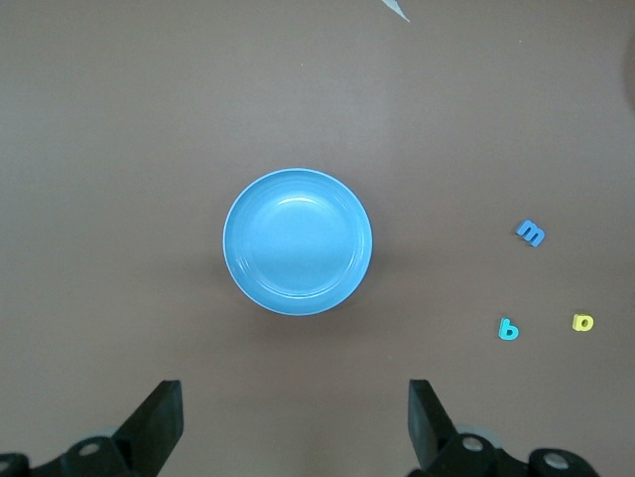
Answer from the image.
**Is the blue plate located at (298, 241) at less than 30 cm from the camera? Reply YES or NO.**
NO.

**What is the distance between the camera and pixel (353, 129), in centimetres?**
51.1 cm, roughly.

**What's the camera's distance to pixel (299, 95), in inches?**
19.8 in or so.

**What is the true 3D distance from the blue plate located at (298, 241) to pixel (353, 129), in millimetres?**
Roughly 168 mm in a straight line.

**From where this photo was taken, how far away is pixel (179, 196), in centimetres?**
Maybe 52.2 cm.

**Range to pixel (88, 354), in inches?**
Maybe 21.9 in.

